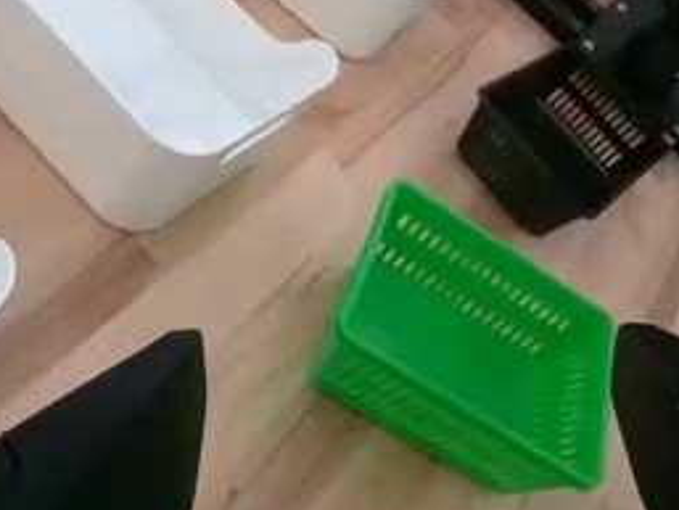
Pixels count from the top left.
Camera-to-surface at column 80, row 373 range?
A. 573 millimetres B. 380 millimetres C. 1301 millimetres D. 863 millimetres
B
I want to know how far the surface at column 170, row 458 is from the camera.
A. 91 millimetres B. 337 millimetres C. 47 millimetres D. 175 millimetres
A
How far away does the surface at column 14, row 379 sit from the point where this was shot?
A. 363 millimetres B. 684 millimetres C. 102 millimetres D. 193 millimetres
A
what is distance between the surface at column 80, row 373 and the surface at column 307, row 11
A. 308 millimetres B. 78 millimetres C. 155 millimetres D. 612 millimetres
A
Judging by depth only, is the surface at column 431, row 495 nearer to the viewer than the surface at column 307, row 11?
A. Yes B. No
A
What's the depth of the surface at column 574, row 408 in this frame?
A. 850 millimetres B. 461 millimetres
B
